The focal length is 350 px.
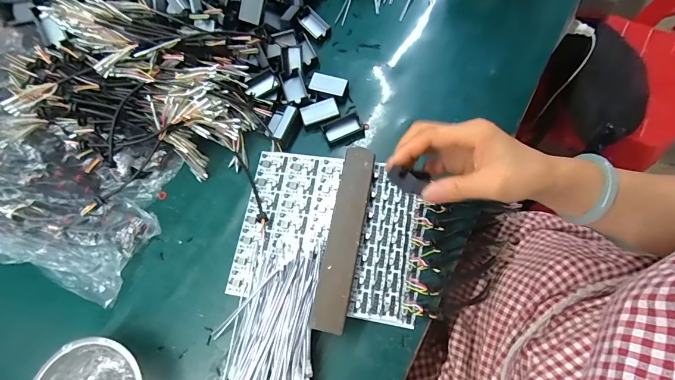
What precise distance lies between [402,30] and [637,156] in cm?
53.8

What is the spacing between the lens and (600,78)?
1.989 ft

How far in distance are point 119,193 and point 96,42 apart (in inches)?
7.41

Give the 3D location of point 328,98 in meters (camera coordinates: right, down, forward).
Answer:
(-0.012, -0.126, 0.482)

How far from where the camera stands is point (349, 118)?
1.554ft

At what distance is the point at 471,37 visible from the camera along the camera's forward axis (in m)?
0.503

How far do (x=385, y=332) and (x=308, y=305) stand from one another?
0.297ft

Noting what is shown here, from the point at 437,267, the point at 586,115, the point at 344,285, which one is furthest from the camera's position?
the point at 586,115

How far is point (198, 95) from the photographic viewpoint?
42.7 centimetres

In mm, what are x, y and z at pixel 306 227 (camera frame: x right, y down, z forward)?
(-35, 43, 404)

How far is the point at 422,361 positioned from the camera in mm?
476

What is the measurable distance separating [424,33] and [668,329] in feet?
1.438

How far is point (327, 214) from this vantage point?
406mm

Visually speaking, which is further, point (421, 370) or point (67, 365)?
point (421, 370)

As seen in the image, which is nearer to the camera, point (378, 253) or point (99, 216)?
point (378, 253)

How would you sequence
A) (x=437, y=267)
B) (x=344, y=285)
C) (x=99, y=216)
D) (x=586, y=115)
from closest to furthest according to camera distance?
(x=344, y=285) < (x=437, y=267) < (x=99, y=216) < (x=586, y=115)

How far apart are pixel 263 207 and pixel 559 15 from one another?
50.6 centimetres

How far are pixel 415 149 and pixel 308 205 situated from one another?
0.159 m

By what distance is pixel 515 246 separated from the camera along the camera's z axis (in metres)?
0.502

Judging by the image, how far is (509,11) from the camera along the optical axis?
0.518 m

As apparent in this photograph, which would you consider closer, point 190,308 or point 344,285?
point 344,285

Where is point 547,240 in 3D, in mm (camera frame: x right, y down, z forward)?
(285, 69, 474)

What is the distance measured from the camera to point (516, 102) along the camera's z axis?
1.527 feet
